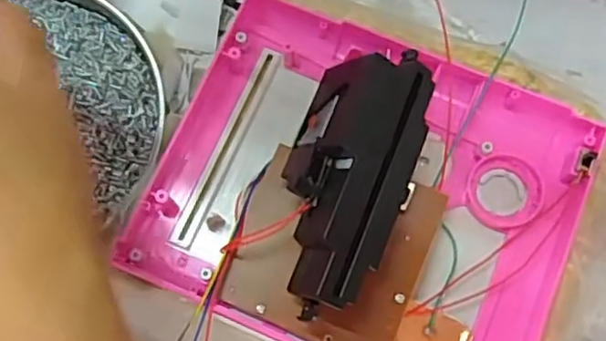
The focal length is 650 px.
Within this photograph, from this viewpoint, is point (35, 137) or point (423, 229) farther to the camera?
point (423, 229)

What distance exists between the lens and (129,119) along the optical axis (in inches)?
11.62

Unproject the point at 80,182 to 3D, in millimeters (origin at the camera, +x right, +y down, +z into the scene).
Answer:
(-64, 4, 186)

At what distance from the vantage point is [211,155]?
0.922ft

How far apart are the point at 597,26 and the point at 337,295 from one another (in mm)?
207

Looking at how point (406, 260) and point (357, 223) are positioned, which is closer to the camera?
point (357, 223)

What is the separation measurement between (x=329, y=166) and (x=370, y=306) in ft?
0.191

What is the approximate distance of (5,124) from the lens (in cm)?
17.5

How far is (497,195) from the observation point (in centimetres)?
27.4

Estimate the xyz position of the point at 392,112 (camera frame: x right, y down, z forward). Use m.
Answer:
(0.033, -0.022, 0.241)

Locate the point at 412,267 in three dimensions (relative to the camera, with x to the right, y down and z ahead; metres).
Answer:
(0.044, 0.038, 0.257)

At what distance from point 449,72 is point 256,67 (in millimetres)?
83

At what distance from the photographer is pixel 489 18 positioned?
12.87 inches

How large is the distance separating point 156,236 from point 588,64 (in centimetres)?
22.4

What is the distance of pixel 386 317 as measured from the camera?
0.825 feet

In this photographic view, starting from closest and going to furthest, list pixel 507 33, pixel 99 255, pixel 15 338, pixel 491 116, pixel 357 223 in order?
pixel 15 338
pixel 99 255
pixel 357 223
pixel 491 116
pixel 507 33

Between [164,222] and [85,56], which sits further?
[85,56]

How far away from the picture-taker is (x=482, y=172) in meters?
0.275

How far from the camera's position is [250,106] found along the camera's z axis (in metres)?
0.288

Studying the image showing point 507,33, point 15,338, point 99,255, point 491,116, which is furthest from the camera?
point 507,33

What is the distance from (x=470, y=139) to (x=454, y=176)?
0.68 inches

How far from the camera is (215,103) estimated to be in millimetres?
282

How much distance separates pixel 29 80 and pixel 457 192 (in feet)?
0.566
